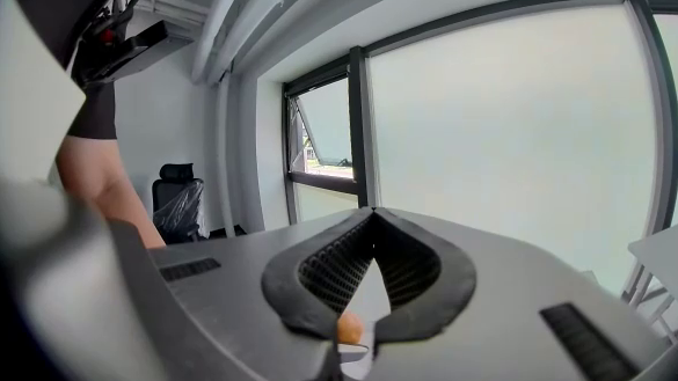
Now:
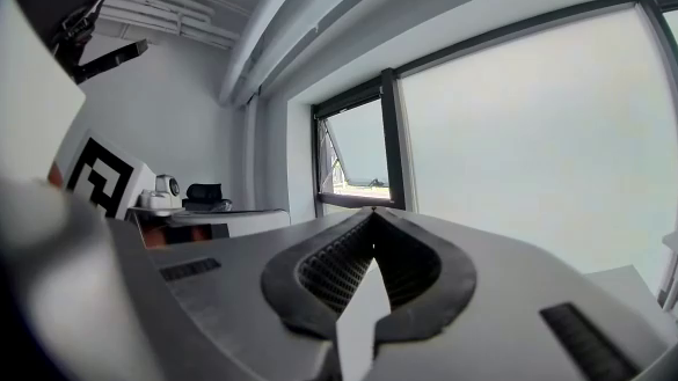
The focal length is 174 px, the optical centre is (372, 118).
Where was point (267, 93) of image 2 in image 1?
[239, 69]
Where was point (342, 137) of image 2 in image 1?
[312, 115]
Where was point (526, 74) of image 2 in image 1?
[499, 60]
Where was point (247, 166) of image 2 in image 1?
[219, 145]
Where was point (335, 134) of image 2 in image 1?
[306, 113]
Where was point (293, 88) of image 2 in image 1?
[263, 65]
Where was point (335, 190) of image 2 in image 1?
[305, 169]
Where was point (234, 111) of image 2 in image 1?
[207, 89]
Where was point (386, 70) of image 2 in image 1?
[354, 48]
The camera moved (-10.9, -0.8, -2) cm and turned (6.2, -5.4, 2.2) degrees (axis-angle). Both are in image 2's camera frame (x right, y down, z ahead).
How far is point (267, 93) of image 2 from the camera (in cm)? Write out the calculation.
Same point in image 1: (239, 69)
Lens distortion: too large to triangulate
Depth ≈ 176.1 cm
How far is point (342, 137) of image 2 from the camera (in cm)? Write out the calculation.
Same point in image 1: (312, 115)
Lens distortion: small
Corrected for the turn = (312, 115) rotated by (-6.2, 5.4, -2.2) degrees = (330, 136)
Shift in x = 330 − 342 = -12 px
Pixels from centre = 330 − 372 = -42 px
Depth = (focal length × move right − pixels from centre × move ahead) ÷ shift = (174 × (-10.9) − (-42) × (-2)) ÷ (-12) = (-1896.6 − 84) ÷ (-12) = -1980.6 ÷ (-12) = 165.0 cm
